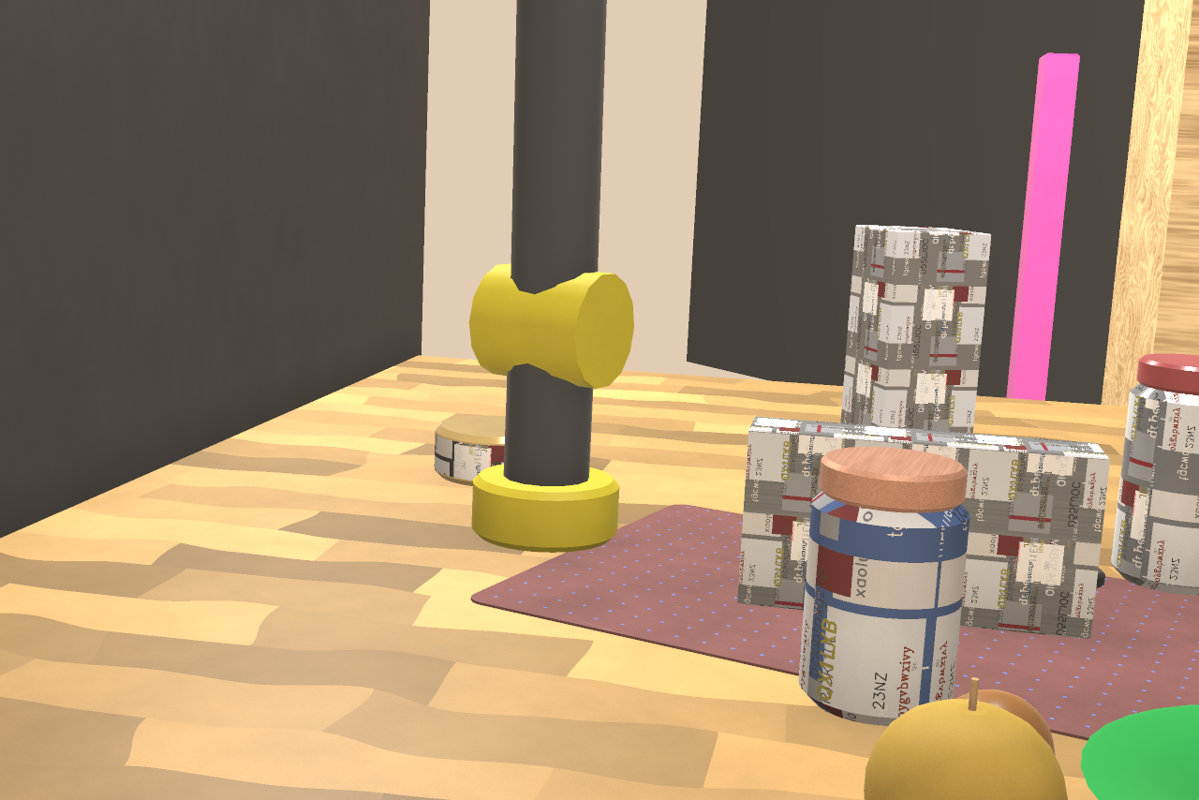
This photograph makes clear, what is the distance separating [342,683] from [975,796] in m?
0.282

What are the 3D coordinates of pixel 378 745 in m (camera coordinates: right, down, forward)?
(-0.084, 0.131, 0.539)

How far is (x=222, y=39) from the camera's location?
1.012 metres

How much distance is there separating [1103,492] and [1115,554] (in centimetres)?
13.7

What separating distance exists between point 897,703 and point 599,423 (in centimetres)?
64.8

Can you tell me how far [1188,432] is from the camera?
0.760 metres

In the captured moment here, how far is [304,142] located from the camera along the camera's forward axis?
117.7 centimetres

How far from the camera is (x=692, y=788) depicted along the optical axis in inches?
20.28

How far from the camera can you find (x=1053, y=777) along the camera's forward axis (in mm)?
434

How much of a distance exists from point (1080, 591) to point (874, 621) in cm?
18.0

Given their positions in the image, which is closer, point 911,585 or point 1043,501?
point 911,585

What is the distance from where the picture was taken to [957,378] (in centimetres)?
97.2

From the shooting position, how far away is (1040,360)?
267.1cm

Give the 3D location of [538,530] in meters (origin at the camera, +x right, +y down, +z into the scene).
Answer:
(-0.034, 0.073, 0.797)

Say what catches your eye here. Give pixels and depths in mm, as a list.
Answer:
- box (915, 327): 957 mm

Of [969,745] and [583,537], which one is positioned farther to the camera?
[583,537]

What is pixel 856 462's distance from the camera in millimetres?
579
